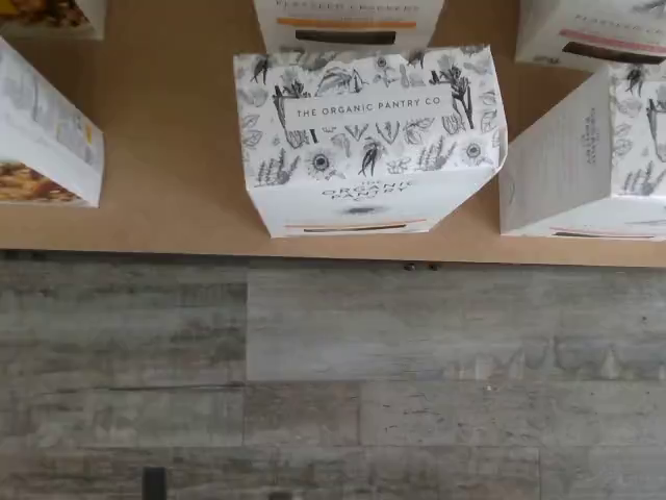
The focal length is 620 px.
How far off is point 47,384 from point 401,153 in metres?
0.387

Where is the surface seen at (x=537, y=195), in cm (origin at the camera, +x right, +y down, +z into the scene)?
(12.2, -4.1, 39.3)

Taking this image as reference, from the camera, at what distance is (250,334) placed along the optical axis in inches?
20.93

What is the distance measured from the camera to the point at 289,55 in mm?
293

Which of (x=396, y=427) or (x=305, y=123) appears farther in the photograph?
(x=396, y=427)

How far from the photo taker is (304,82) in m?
0.288

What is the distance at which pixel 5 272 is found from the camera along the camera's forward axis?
530 millimetres

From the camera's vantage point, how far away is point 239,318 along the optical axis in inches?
20.98

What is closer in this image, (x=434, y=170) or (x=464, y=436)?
(x=434, y=170)

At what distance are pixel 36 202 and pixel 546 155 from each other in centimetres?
34.1

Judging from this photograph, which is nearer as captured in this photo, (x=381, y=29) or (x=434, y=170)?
(x=434, y=170)

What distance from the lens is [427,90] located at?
0.940 ft

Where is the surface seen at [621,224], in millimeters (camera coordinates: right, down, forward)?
(166, -22, 375)

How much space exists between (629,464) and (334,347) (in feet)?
0.871

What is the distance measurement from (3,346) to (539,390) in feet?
1.474

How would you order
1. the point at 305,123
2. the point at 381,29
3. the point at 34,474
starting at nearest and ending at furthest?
1. the point at 305,123
2. the point at 381,29
3. the point at 34,474

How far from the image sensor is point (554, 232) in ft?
1.421

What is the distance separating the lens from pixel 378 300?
0.539 metres

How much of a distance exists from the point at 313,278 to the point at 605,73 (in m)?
0.299

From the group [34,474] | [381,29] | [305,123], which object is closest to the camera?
[305,123]

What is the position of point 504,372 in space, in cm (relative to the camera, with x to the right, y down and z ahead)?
(13.8, 9.4, 53.5)

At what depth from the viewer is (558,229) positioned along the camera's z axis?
0.414 m

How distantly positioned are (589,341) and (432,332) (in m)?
0.135
